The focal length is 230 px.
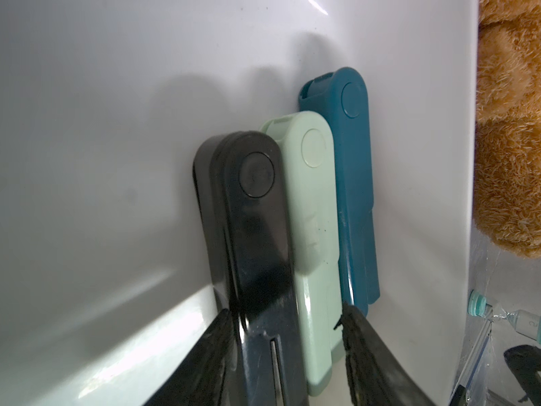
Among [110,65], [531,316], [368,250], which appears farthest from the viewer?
[531,316]

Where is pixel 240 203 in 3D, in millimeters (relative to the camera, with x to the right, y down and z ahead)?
(-9, 0, 77)

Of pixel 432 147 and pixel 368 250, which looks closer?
pixel 432 147

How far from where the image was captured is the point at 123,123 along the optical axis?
0.263ft

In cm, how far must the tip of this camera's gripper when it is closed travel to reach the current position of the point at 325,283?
2.7

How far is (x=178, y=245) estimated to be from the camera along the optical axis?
0.320 feet

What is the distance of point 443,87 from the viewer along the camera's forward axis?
0.093 metres

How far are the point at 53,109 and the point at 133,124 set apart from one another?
0.063 ft

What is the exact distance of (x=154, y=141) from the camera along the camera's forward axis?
8.6 cm

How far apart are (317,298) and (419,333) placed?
0.078m

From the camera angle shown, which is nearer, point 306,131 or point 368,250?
point 306,131

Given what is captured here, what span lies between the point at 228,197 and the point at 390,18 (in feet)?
0.355

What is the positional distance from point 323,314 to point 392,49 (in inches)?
5.03

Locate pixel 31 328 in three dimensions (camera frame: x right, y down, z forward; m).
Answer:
(-0.073, 0.036, 0.078)

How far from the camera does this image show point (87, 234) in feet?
0.265

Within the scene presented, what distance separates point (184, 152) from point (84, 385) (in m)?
0.085

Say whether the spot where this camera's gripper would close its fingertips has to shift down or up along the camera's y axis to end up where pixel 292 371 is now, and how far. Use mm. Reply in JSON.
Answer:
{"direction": "down", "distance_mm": 21}

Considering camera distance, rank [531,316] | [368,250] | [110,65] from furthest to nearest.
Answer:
[531,316]
[368,250]
[110,65]

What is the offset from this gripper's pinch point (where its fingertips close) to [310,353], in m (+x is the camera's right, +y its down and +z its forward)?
(0.012, 0.023, 0.017)

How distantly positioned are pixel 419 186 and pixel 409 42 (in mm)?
65

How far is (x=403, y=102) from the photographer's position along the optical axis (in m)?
0.107

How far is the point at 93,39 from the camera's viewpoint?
0.072 meters

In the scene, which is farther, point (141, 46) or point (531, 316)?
point (531, 316)

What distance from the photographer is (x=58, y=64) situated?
0.228ft

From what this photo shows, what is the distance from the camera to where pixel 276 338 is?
9.2 centimetres

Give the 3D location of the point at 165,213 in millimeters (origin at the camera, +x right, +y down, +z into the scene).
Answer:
(-40, 4, 93)

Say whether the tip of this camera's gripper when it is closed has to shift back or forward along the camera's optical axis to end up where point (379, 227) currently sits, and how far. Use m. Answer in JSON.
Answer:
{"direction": "forward", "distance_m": 0.045}
